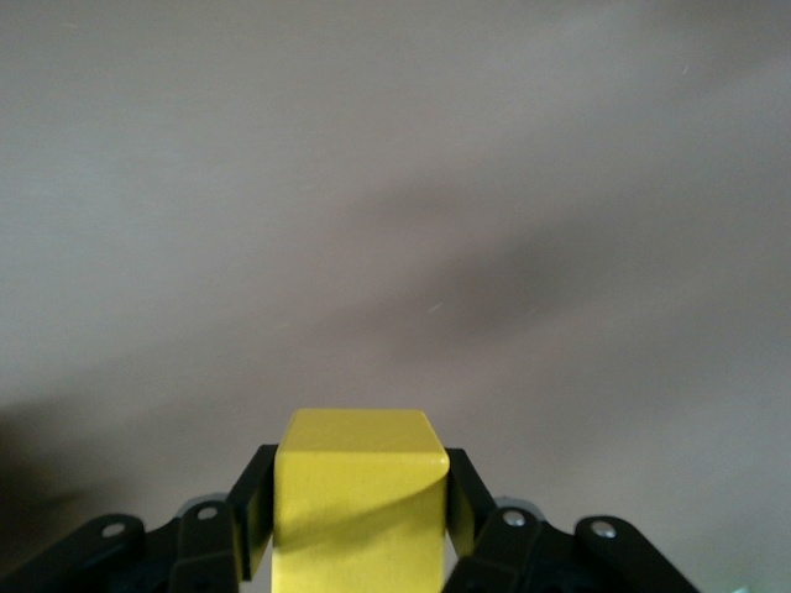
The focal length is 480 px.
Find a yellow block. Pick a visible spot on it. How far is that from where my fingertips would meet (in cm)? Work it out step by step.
Where the fingertips would meet: at (367, 472), depth ≈ 16.4 cm
Yellow block: at (361, 475), depth ≈ 14.6 cm
Forward = object depth - fingertip depth = 14.6 - 16.4 = -1.8 cm
Right of the fingertips ≈ -0.1 cm
Down from the fingertips ≈ -0.6 cm
Straight-line distance = √(forward² + right² + down²) = √((-1.8)² + (-0.1)² + (-0.6)²) = 1.9 cm
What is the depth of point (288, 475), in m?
0.145
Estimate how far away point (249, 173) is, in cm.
36.4
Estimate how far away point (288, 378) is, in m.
0.410
